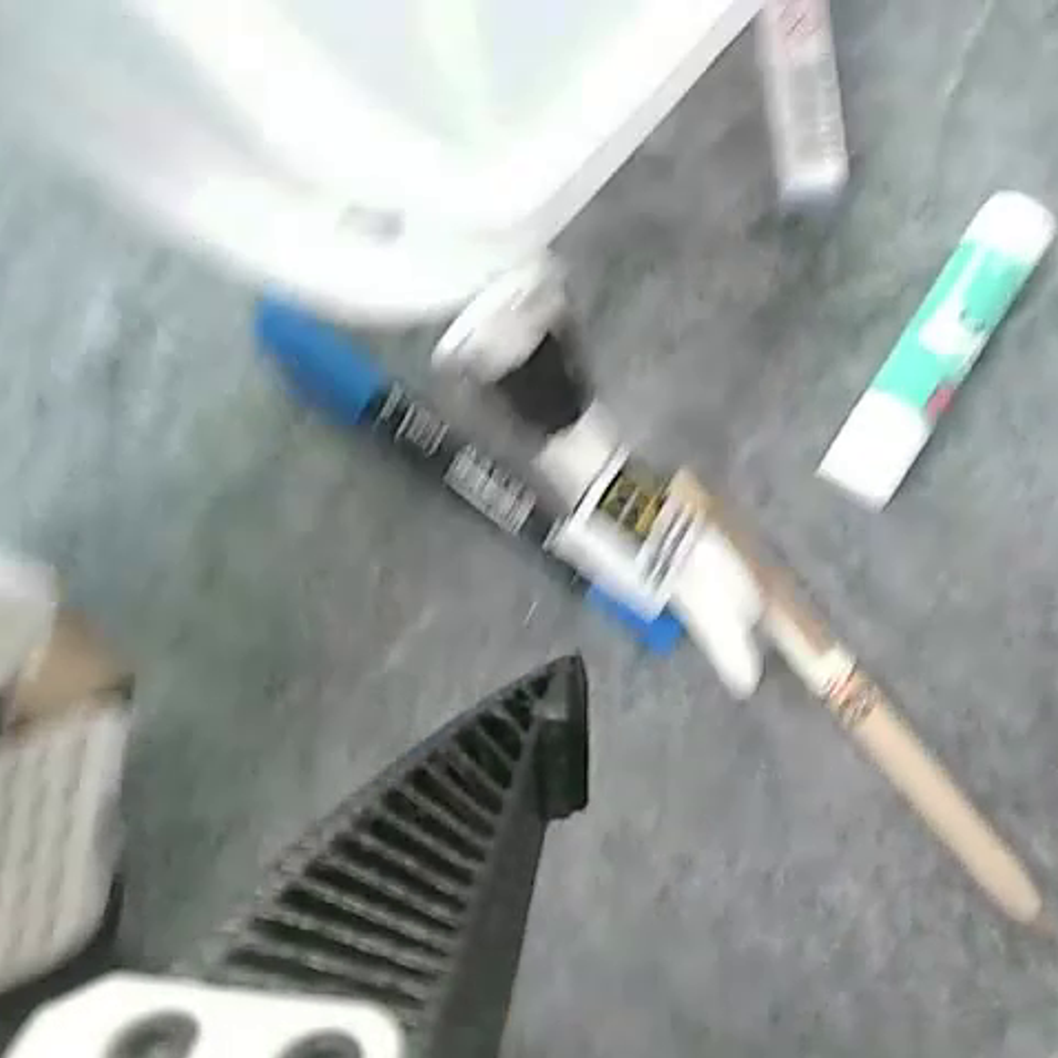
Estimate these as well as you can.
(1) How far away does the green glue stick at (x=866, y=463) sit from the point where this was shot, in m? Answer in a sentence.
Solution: In camera coordinates, the green glue stick at (x=866, y=463) has a depth of 0.263 m.
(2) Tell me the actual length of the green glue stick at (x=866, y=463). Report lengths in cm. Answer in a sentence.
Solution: A ruler laid along the green glue stick at (x=866, y=463) would read about 9.4 cm.
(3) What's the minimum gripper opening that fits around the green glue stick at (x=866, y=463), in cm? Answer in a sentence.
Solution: The breadth of the green glue stick at (x=866, y=463) is about 1.9 cm.
